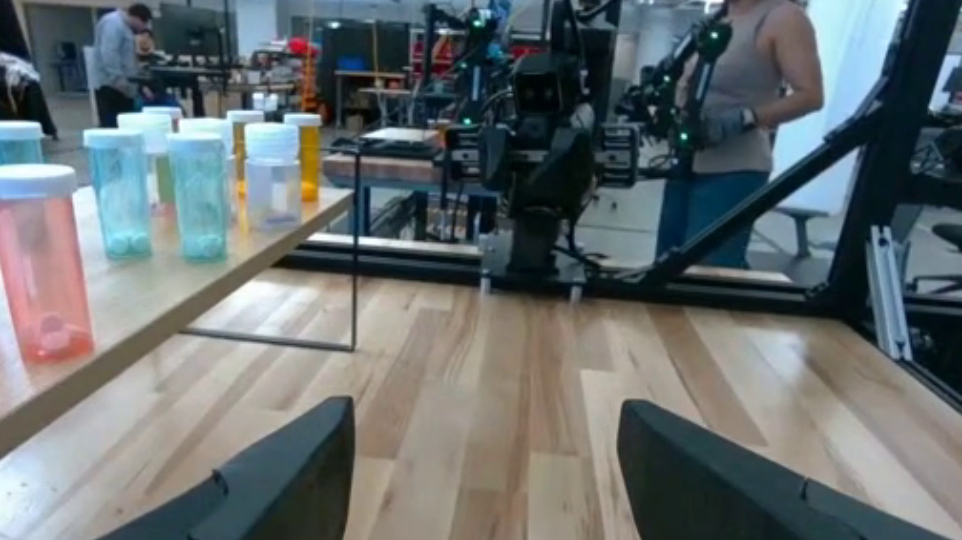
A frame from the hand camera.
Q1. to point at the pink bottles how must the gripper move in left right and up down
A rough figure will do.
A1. The offset is 14 centimetres to the left and 1 centimetre up.

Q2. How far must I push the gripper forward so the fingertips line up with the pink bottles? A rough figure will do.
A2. It's 10 centimetres.

